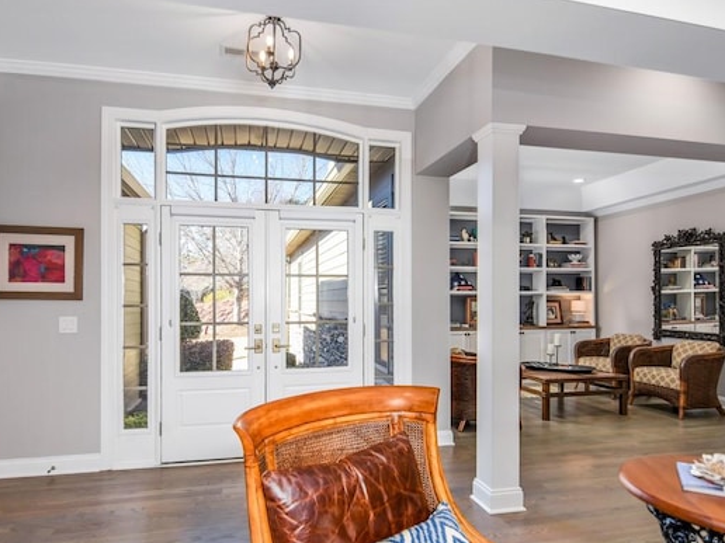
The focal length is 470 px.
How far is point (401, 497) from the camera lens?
51.7 inches

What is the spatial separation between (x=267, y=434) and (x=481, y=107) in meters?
2.55

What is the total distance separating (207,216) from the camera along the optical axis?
12.2 feet

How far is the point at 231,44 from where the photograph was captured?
323cm

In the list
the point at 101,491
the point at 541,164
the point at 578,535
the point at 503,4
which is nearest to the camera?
the point at 503,4

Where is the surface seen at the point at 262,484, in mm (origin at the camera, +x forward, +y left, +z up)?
(1194, 258, -548)

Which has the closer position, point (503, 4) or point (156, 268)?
point (503, 4)

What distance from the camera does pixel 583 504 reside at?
2.98 metres

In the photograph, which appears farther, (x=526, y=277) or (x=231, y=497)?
(x=526, y=277)

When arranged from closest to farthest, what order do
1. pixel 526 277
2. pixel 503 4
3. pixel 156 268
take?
pixel 503 4 < pixel 156 268 < pixel 526 277

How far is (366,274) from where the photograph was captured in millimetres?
4055

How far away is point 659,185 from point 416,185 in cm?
398

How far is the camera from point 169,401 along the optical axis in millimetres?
3584

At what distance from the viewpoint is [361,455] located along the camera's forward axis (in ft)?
4.39

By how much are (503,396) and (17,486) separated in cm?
330

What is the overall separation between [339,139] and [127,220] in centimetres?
184

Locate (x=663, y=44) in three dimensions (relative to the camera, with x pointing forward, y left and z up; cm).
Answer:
(231, -141, 107)

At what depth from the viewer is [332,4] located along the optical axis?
1.93m

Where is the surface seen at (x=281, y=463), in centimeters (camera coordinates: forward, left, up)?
(132, 23, -54)

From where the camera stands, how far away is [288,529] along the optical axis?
3.74 feet

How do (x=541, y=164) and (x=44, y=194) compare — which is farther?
(x=541, y=164)

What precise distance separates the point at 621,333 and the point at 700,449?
3179 millimetres

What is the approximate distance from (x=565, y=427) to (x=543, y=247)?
335cm
